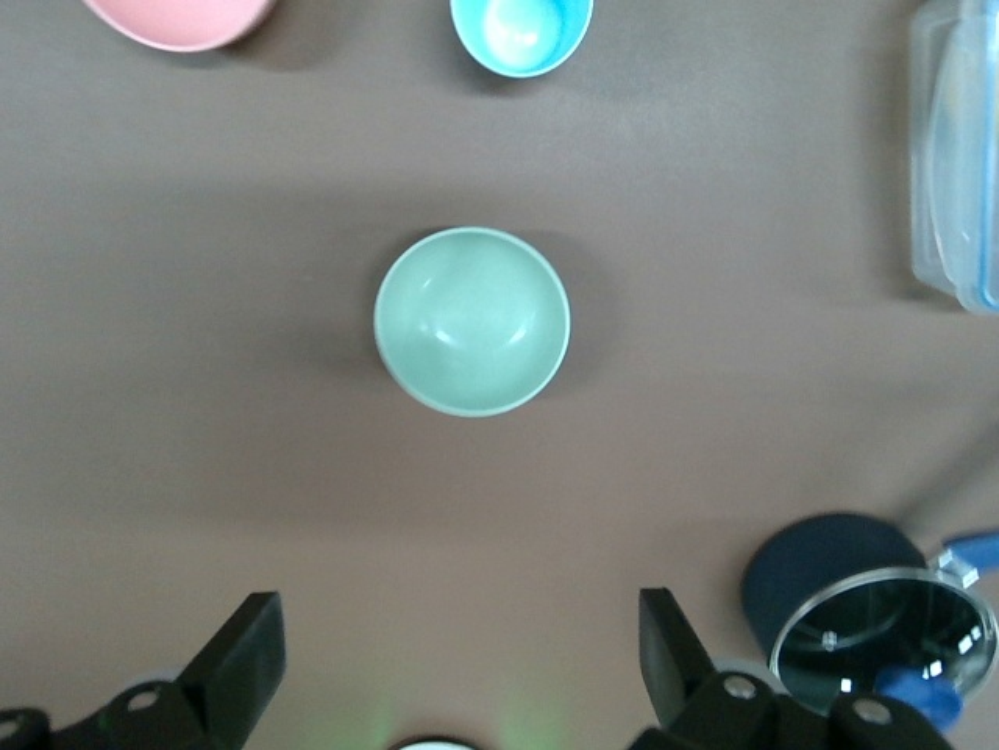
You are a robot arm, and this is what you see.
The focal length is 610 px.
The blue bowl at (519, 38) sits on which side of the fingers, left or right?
Right
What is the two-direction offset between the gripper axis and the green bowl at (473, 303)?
Left 0.9 centimetres / up 8.1 centimetres
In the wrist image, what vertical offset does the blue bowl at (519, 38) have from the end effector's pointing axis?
Up 25.7 centimetres
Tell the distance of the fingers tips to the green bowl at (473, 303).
31.7 centimetres
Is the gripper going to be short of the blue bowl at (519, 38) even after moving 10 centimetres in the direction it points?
Yep
